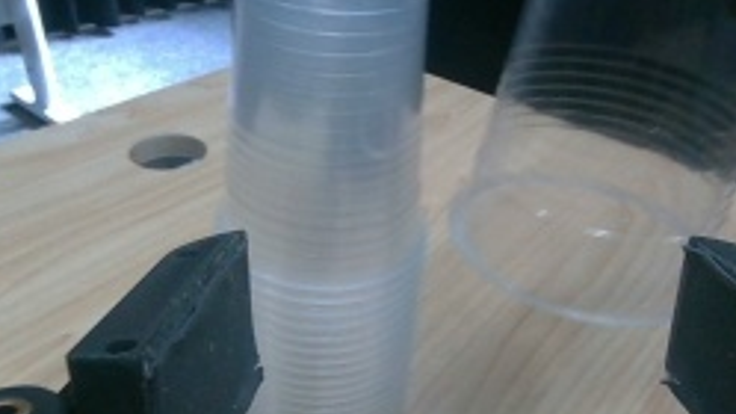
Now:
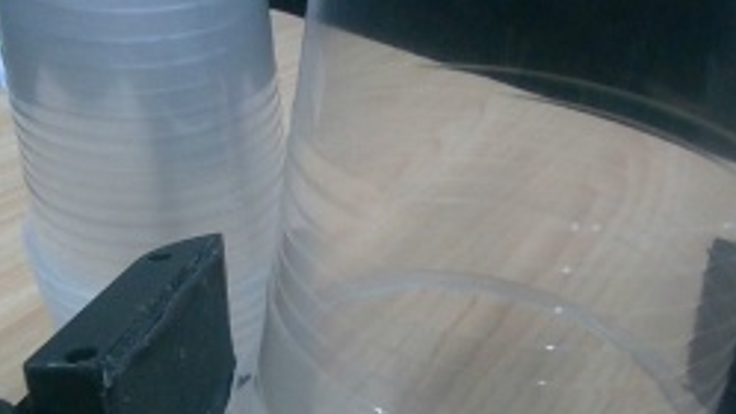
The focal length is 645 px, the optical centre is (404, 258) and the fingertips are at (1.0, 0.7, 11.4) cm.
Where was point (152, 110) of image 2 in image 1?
[334, 129]
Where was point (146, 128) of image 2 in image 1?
[327, 146]
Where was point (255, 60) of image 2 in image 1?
[411, 92]
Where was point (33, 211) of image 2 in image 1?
[228, 211]
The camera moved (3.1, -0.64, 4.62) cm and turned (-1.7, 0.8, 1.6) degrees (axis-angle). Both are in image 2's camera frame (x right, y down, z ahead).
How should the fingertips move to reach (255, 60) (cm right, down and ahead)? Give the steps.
Match in image 1: (411, 92)
Lens distortion: small
Corrected for the turn = (411, 92) rotated by (1.7, -0.8, -1.6) degrees = (397, 71)
Disparity in x = 397 − 255 = 142 px
Pixels from centre = 397 − 404 = -7 px
Depth = (focal length × move right − pixels from centre × move ahead) ÷ disparity = (645 × 3.1 − (-7) × 4.62) ÷ 142 = (1999.5 − (-32.34)) ÷ 142 = 2031.84 ÷ 142 = 14.3 cm
Right of the camera = (x − centre x) × depth ÷ focal length = (255 − 404) × 14.3 ÷ 645 = -3.3 cm
Down from the camera = (y − centre y) × depth ÷ focal length = (60 − 258) × 14.3 ÷ 645 = -4.4 cm
Offset = (right, down, depth) − fingertips = (-3.3, -4.4, 14.3) − (1.0, 0.7, 11.4) = (-4.3, -5.1, 2.9) cm
Is that point where the fingertips would close? no
